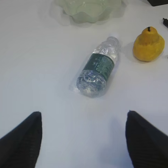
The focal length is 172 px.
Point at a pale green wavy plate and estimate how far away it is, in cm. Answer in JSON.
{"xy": [87, 8], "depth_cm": 58.3}
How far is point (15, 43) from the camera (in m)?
0.509
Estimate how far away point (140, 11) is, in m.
0.559
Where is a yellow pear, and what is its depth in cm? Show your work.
Pixel: (148, 45)
Edge pixels: (137, 36), (159, 55)
Size in the image = √((159 − 137)² + (55 − 36)²) = 29 px
Actual size ≈ 6.7 cm
Distance from the camera = focal length × actual size / size in the image = 172 × 6.7 / 29 = 39.7 cm
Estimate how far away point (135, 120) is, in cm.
10.2
